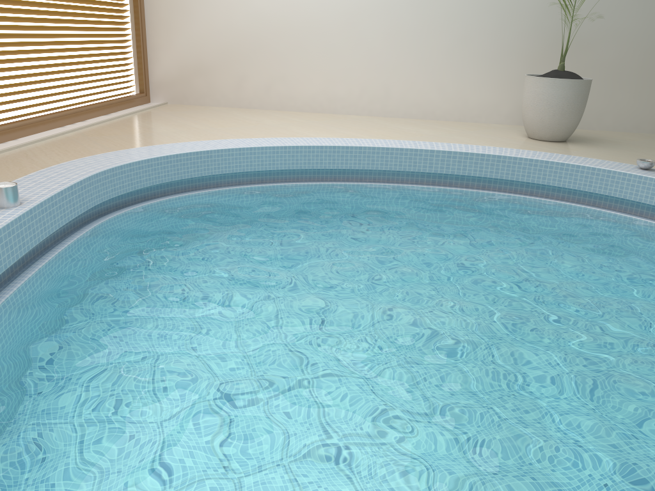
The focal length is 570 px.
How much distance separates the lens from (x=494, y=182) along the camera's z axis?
4.94 metres

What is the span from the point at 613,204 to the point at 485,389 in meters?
3.06

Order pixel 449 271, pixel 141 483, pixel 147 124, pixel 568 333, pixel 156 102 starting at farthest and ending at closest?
pixel 156 102
pixel 147 124
pixel 449 271
pixel 568 333
pixel 141 483

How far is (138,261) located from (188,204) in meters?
1.10

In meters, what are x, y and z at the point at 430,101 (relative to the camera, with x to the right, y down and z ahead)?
(1.28, -1.78, 7.01)

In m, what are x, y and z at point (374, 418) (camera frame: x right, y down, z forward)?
(0.16, 0.60, 1.95)

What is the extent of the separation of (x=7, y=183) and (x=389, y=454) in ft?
7.73

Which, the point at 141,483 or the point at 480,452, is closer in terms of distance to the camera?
the point at 141,483

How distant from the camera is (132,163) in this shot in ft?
12.9

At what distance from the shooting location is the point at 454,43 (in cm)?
676

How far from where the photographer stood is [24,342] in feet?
7.56

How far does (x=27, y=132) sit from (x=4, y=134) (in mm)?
296

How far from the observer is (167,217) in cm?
389

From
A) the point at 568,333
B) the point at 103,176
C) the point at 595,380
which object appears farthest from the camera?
the point at 103,176

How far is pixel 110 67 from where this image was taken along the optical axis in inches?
271

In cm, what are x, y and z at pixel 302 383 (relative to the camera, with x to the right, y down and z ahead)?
(-9, 52, 212)

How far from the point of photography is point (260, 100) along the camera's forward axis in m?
7.26

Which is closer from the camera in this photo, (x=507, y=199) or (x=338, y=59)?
(x=507, y=199)

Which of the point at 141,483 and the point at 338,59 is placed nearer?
the point at 141,483

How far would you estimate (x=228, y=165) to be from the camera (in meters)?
4.55

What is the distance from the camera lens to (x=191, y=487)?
64.0 inches

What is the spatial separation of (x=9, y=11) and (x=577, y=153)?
17.5 ft

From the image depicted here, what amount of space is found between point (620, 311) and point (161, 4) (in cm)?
637
